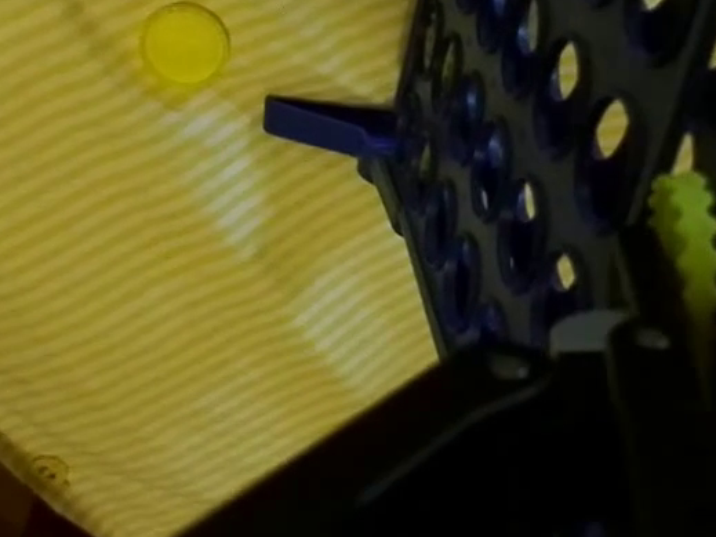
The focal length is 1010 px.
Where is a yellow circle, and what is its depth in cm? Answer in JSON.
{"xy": [186, 31], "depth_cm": 38.1}
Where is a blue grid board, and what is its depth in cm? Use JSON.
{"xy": [518, 193], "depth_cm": 23.8}
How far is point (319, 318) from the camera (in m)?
0.447
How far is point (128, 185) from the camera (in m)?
0.406
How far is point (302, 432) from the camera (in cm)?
47.2
